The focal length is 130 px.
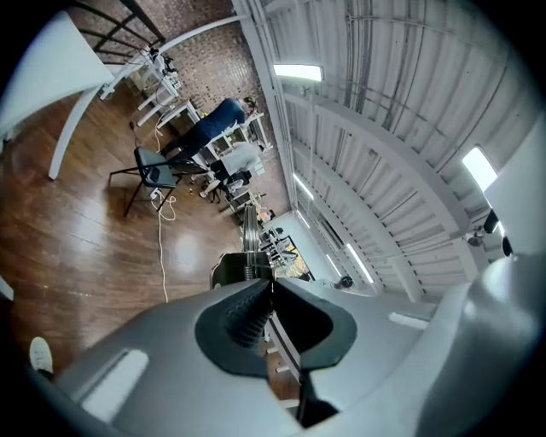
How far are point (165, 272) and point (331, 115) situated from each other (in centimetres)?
287.9

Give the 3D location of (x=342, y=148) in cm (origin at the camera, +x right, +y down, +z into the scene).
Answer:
(148.1, -140.1, 235.2)

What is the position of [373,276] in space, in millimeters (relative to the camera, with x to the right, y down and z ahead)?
(3248, 1950, 3311)

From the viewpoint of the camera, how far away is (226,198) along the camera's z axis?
13.674 ft

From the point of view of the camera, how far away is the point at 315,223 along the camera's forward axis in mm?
5475

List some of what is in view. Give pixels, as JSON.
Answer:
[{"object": "clip", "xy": [235, 266]}]

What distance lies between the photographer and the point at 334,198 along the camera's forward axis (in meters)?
3.824

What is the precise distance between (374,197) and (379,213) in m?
0.383

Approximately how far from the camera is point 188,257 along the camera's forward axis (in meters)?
1.309

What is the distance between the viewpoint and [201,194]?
243.1 centimetres

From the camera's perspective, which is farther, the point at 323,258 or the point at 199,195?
the point at 323,258

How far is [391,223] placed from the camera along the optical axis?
2.042 meters

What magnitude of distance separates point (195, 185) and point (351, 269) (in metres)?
6.186

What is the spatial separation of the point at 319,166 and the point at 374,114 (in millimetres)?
1922

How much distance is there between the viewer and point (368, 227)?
7.888 feet

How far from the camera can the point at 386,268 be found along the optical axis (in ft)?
8.826

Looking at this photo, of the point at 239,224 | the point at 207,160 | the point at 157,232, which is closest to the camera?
the point at 157,232

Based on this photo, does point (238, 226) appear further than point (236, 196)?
No
